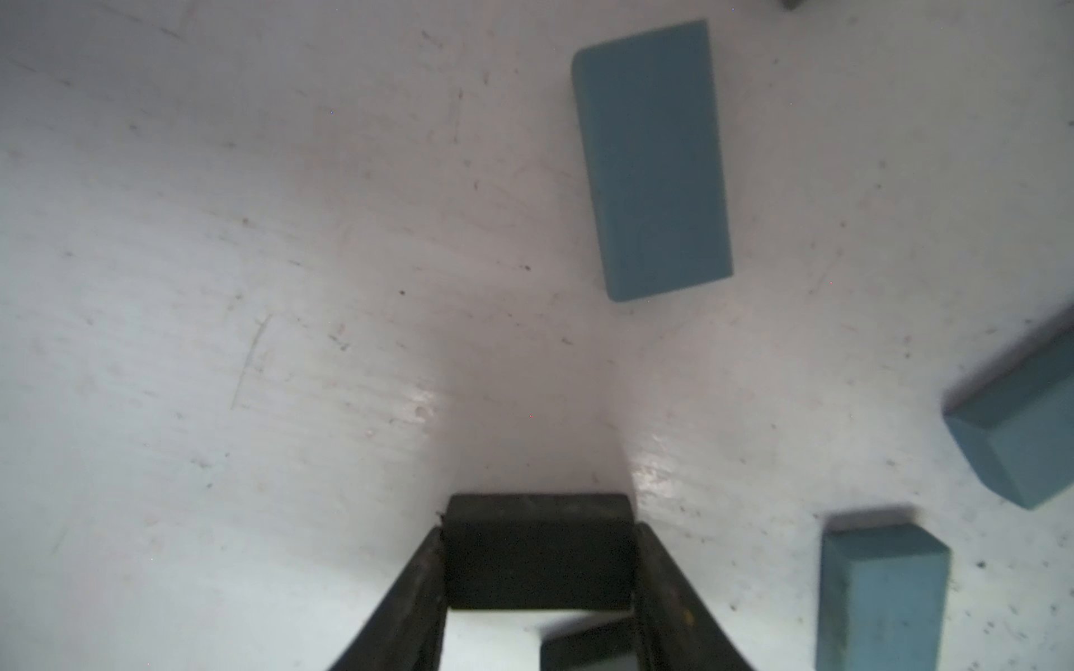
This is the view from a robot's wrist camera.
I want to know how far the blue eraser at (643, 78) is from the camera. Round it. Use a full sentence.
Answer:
The blue eraser at (643, 78) sits 3 in from the camera.
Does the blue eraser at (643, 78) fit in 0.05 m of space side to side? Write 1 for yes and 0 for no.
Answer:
1
